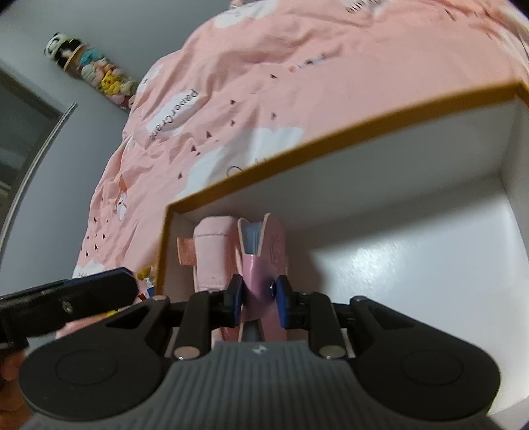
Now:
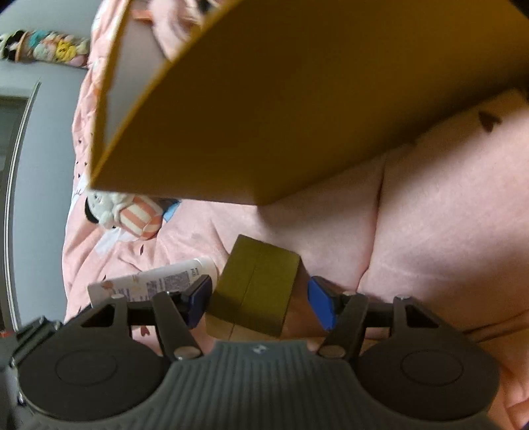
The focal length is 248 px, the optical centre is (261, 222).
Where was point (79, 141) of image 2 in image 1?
[94, 219]
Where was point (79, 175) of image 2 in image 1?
[87, 255]
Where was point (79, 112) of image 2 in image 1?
[101, 190]
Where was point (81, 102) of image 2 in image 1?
[106, 181]
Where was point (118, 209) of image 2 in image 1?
hidden
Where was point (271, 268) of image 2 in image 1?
out of view
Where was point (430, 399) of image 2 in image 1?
on the gripper
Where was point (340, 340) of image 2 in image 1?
on the gripper
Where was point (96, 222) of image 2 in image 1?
hidden
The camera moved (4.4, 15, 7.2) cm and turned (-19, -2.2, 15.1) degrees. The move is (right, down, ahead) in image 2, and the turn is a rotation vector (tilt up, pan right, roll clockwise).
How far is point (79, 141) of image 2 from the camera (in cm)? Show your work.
Same point in image 1: (94, 219)
Lens distortion: too large to triangulate
Depth ~ 54.4 cm
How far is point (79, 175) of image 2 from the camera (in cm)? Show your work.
Same point in image 1: (87, 255)
Lens distortion: too large to triangulate
Depth ~ 53.2 cm
